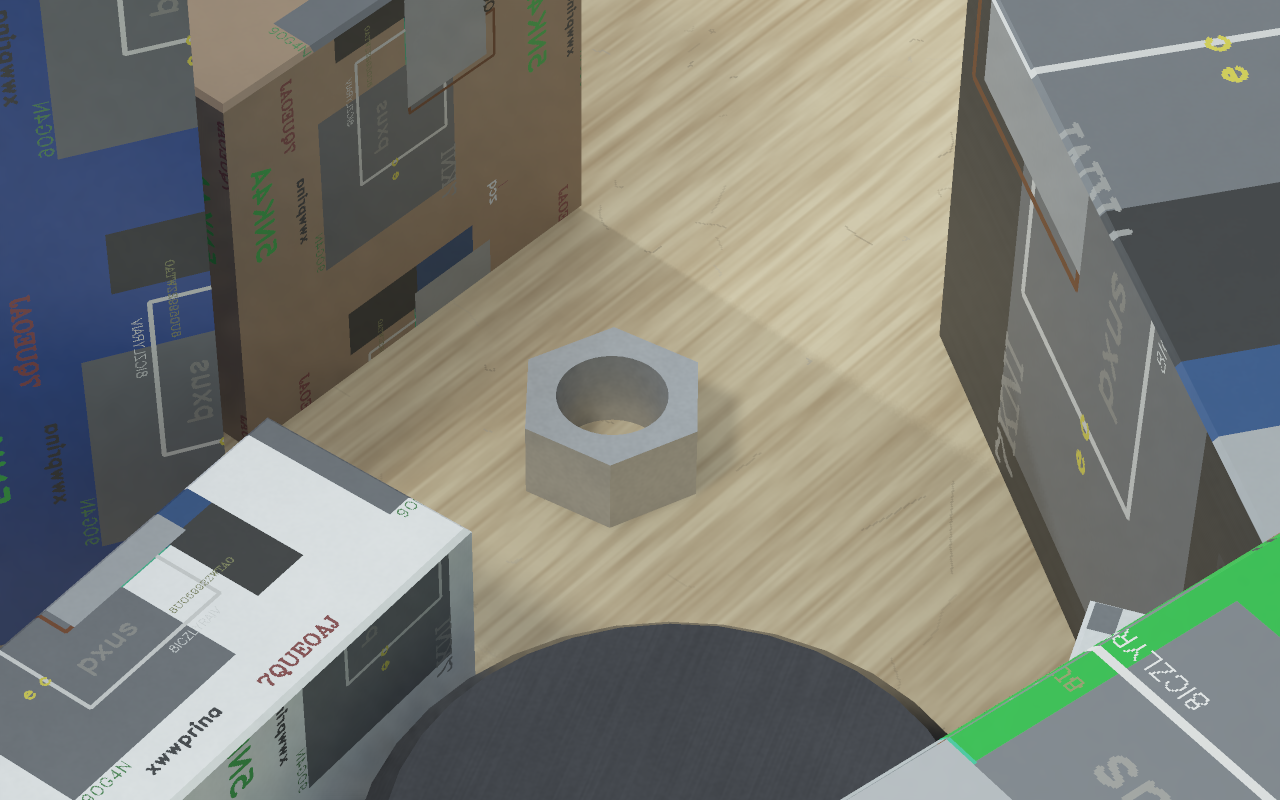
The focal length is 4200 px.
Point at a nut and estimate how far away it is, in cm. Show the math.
Pixel: (611, 392)
Endpoints: (525, 427), (697, 427)
Size in pixels = 697 - 525 = 172 px
Real size ~ 2.6 cm
Depth = focal length * real size / size in pixels = 4200 * 2.6 / 172 = 63.5 cm
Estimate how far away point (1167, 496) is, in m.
0.558
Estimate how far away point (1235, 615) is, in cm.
31.3
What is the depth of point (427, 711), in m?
0.562
